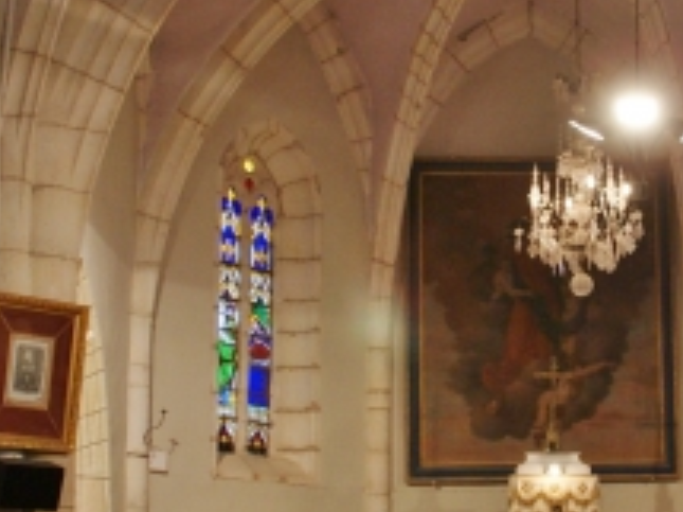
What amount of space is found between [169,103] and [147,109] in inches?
6.4

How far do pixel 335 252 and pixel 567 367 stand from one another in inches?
80.7

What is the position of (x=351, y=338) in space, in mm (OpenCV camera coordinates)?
(77, 635, 16236)

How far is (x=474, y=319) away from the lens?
1663 centimetres

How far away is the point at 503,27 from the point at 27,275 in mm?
7099

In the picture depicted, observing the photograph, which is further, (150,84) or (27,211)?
(150,84)

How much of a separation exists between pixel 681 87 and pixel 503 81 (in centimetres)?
156

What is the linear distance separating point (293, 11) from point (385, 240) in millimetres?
2449

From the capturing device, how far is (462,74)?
16.7 meters

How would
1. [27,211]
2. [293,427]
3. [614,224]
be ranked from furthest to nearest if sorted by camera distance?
1. [293,427]
2. [614,224]
3. [27,211]

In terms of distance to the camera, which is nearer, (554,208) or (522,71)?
(554,208)

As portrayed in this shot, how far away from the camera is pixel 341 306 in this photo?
16236 millimetres

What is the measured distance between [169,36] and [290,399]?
3.22 metres

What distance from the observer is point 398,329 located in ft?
54.3

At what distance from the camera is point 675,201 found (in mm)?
16511

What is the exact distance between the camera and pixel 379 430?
1599 cm

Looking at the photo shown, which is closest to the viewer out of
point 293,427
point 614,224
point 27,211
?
point 27,211

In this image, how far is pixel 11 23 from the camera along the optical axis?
10.4 m

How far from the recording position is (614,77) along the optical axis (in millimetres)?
16694

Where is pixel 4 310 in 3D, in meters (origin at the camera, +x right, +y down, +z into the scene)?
(-1.58, 0.25, 10.06)

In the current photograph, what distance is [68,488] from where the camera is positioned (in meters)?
10.6

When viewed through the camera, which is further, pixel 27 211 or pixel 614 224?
pixel 614 224

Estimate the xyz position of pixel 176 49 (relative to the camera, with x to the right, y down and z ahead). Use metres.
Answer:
(-1.11, -1.40, 14.29)
